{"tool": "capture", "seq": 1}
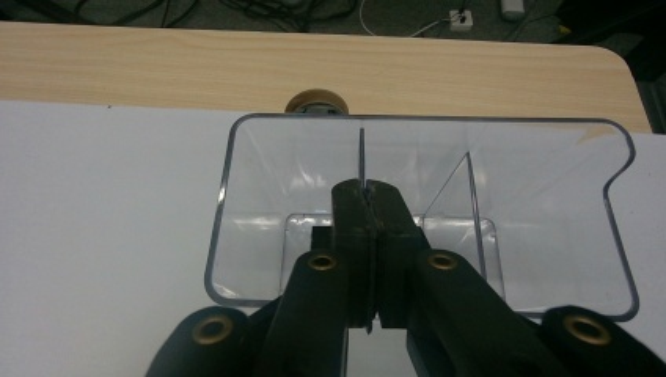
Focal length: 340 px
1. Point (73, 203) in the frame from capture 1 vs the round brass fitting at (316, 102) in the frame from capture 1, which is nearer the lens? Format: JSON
{"result": "point (73, 203) in the frame from capture 1"}
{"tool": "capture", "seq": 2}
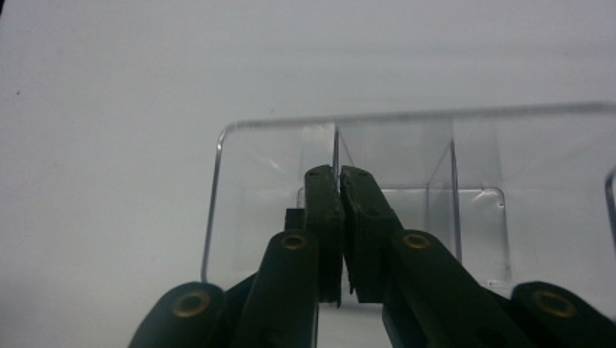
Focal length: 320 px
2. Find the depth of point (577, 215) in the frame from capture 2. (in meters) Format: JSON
{"result_m": 0.167}
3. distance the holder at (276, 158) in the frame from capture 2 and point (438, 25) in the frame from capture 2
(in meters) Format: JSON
{"result_m": 0.139}
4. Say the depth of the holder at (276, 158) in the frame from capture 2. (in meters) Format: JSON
{"result_m": 0.219}
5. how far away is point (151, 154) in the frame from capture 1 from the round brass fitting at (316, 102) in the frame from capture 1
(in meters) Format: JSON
{"result_m": 0.124}
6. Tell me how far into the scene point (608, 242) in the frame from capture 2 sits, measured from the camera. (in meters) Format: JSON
{"result_m": 0.162}
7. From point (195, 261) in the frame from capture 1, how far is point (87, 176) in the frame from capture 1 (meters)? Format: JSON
{"result_m": 0.098}
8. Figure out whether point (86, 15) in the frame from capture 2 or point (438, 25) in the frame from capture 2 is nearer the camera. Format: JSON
{"result": "point (438, 25) in the frame from capture 2"}
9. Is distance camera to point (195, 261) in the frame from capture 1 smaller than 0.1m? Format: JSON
{"result": false}
